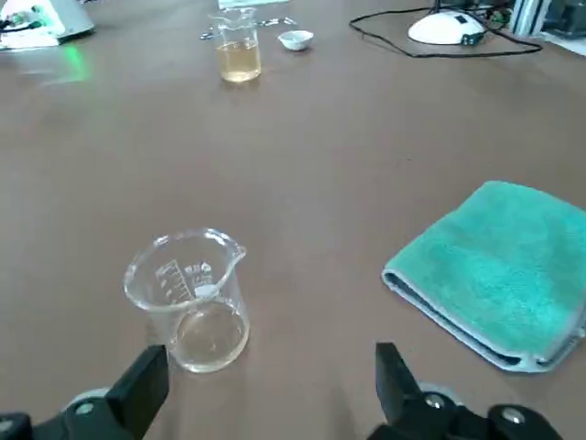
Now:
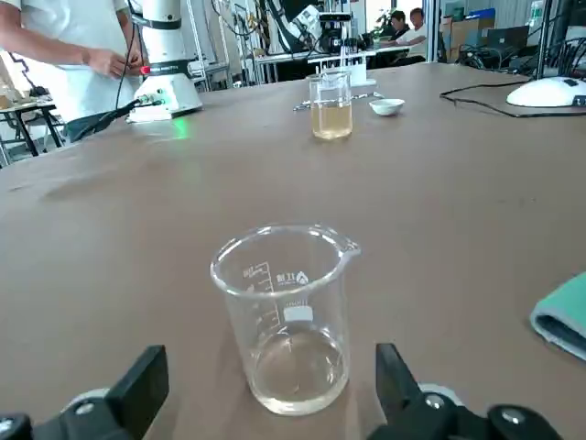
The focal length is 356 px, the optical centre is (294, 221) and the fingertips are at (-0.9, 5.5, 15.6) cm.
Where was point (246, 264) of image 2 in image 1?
[156, 267]
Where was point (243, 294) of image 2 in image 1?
[157, 309]
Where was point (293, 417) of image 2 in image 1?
[209, 373]
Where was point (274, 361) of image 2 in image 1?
[191, 333]
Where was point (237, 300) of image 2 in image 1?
[154, 313]
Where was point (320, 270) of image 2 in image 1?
[218, 262]
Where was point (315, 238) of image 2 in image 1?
[210, 241]
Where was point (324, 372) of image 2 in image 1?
[231, 335]
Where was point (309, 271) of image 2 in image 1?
[211, 261]
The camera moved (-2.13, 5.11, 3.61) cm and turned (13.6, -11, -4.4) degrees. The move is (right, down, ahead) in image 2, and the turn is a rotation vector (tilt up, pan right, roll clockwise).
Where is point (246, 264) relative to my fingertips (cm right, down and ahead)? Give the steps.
Same point in image 1: (156, 267)
Lens distortion: small
Corrected for the turn = (156, 267) rotated by (-13.6, 11, 4.4) degrees = (219, 344)
Shift in y = 344 − 264 = 80 px
Pixels from centre = 344 − 221 = 123 px
Depth = (focal length × move down − pixels from centre × move ahead) ÷ shift = (356 × 5.11 − 123 × 3.61) ÷ 80 = (1819.16 − 444.03) ÷ 80 = 1375.13 ÷ 80 = 17.2 cm
Right of the camera = (x − centre x) × depth ÷ focal length = (246 − 294) × 17.2 ÷ 356 = -2.3 cm
Down from the camera = (y − centre y) × depth ÷ focal length = (264 − 221) × 17.2 ÷ 356 = 2.1 cm
Offset = (right, down, depth) − fingertips = (-2.3, 2.1, 17.2) − (-0.9, 5.5, 15.6) = (-1.4, -3.4, 1.6) cm
Between the fingers? no
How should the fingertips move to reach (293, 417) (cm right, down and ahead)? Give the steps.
Same point in image 1: (209, 373)
Lens distortion: small
Corrected for the turn = (209, 373) rotated by (-13.6, 11, 4.4) degrees = (256, 474)
Shift in y = 474 − 417 = 57 px
Pixels from centre = 474 − 221 = 253 px
Depth = (focal length × move down − pixels from centre × move ahead) ÷ shift = (356 × 5.11 − 253 × 3.61) ÷ 57 = (1819.16 − 913.33) ÷ 57 = 905.83 ÷ 57 = 15.9 cm
Right of the camera = (x − centre x) × depth ÷ focal length = (293 − 294) × 15.9 ÷ 356 = 0.0 cm
Down from the camera = (y − centre y) × depth ÷ focal length = (417 − 221) × 15.9 ÷ 356 = 8.8 cm
Offset = (right, down, depth) − fingertips = (0.0, 8.8, 15.9) − (-0.9, 5.5, 15.6) = (0.9, 3.3, 0.3) cm
Between the fingers? no
